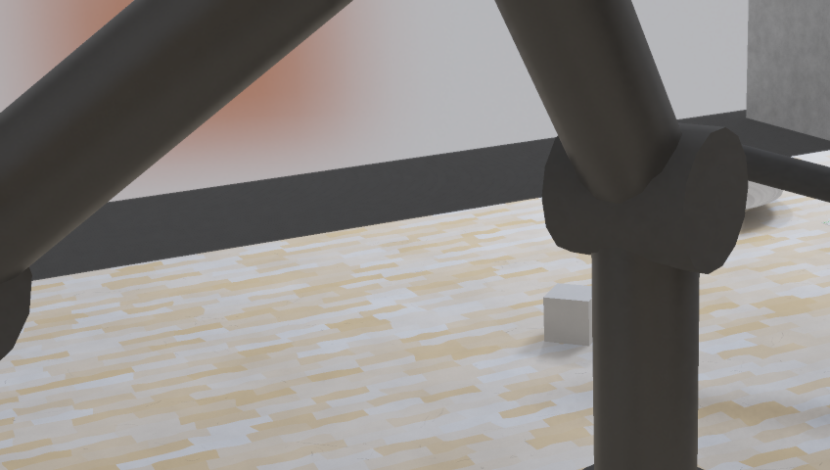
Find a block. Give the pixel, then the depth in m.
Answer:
(569, 314), 0.909 m

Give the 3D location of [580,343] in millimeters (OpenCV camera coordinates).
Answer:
(114, 74, 911)

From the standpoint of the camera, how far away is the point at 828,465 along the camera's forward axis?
2.363 feet

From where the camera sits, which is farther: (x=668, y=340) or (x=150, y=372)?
(x=150, y=372)

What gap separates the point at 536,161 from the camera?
5529mm

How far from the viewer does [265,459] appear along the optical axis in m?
0.762

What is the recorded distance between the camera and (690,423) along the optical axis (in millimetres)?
600

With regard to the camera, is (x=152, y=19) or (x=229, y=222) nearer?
(x=152, y=19)

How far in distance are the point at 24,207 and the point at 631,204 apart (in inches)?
9.70

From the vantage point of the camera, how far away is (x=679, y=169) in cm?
54.6

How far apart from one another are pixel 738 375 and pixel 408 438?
22.2 centimetres

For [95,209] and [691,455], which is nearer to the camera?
[95,209]

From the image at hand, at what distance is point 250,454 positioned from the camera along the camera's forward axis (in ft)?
2.522

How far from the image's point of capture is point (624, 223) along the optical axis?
0.562m

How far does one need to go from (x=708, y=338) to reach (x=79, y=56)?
0.572 m

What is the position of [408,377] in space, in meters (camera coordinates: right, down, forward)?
(-0.004, 0.093, 0.871)

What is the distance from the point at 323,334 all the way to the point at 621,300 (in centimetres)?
41.1

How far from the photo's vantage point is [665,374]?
0.586m
